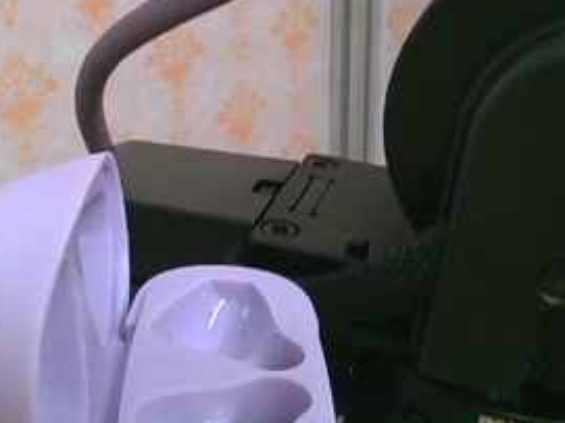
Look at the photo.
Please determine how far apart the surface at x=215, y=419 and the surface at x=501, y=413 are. about 73 mm
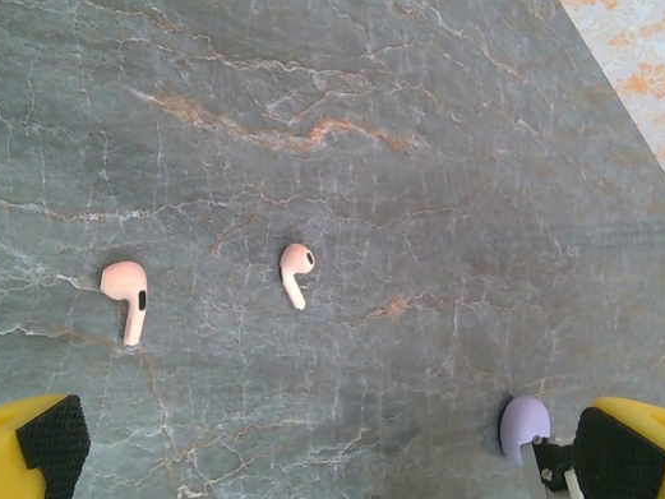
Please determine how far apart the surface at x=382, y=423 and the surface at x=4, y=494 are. about 242 mm
